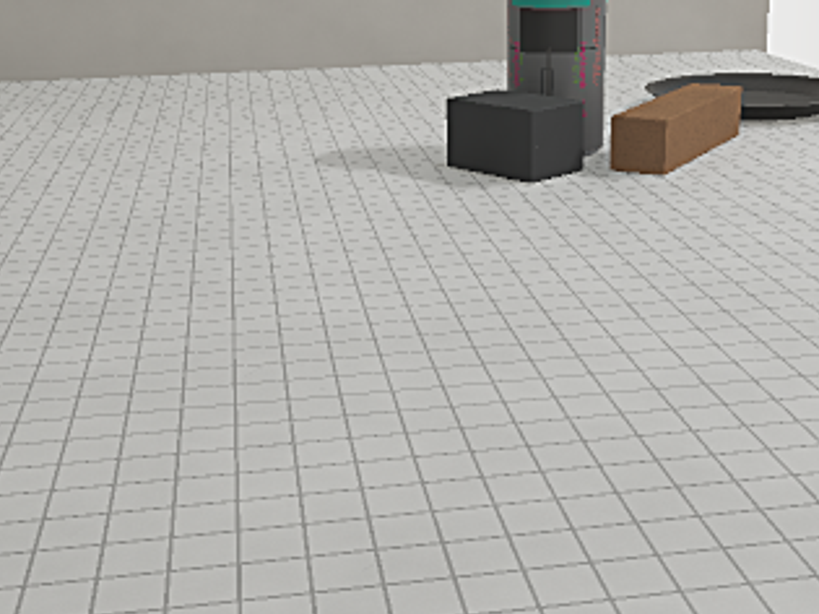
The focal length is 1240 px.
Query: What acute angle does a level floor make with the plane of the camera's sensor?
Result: 71°
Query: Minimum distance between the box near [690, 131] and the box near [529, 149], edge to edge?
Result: 0.017 m
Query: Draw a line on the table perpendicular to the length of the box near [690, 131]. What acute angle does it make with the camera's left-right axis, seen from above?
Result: 33°
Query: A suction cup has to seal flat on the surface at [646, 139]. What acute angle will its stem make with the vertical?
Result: 90°
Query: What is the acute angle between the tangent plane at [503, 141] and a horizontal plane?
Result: 90°
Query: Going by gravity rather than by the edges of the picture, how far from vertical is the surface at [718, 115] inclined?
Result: 1°
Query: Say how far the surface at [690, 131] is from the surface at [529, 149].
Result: 0.119 m
